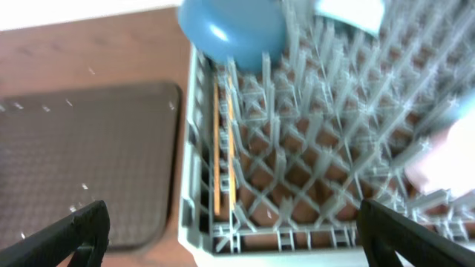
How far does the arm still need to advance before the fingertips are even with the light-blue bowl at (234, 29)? 31.9 centimeters.
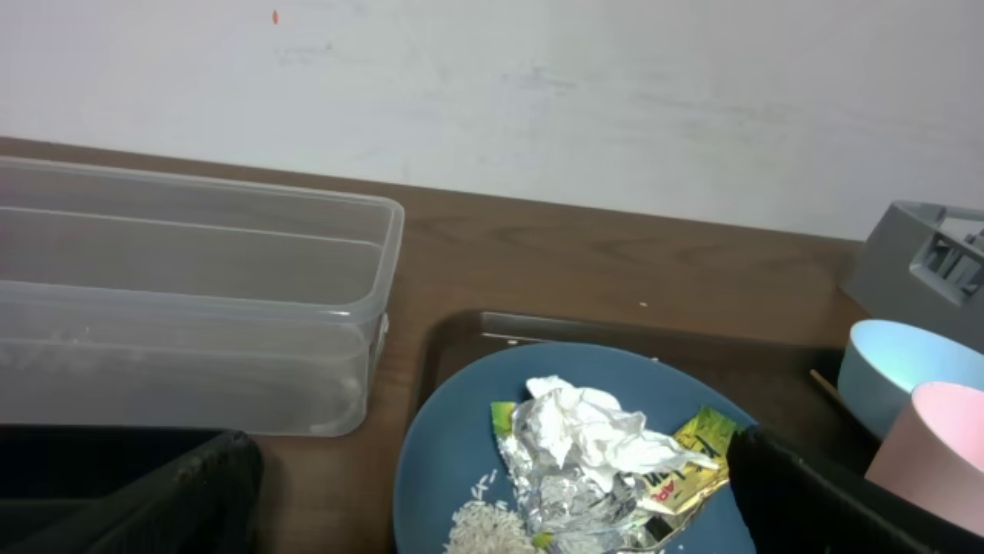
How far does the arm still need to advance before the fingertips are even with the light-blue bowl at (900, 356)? 24.9 centimeters.
